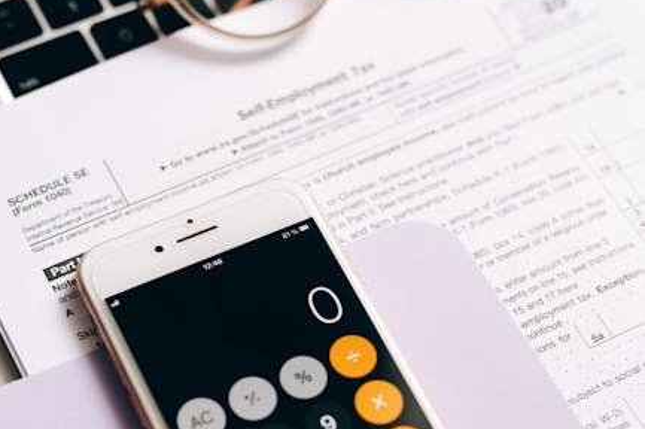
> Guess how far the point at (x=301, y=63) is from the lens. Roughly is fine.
38 cm
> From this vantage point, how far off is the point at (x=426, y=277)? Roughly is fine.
33 cm
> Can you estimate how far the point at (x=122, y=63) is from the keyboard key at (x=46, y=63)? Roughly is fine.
2 cm
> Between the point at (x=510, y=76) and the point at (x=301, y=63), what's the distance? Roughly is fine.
6 cm
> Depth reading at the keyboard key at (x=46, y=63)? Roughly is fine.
38 cm
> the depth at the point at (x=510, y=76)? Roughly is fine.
37 cm
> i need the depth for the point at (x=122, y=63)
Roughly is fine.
37 cm
